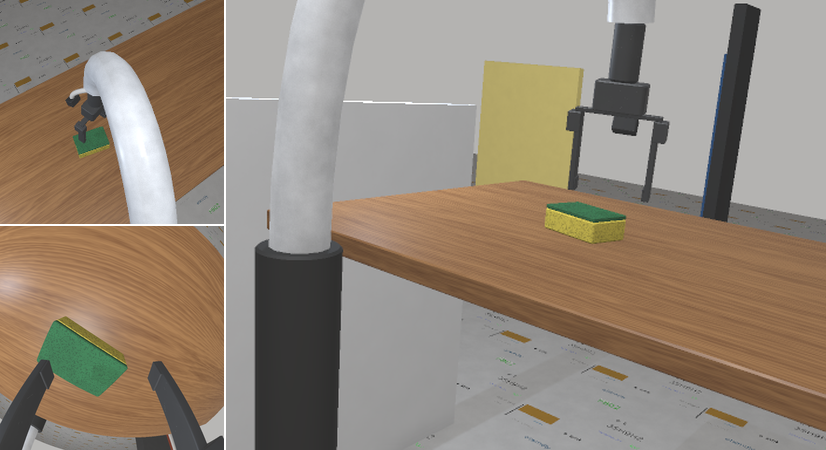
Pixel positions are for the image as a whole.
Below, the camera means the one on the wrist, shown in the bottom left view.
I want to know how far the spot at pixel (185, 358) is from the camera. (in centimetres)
17.6 cm
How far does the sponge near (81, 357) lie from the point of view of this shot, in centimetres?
12.0 cm
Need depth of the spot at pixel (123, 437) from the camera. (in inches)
61.0 in
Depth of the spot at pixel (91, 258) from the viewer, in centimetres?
11.6 cm
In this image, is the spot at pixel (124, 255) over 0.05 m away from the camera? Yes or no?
yes
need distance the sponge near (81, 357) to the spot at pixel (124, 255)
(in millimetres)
141 mm
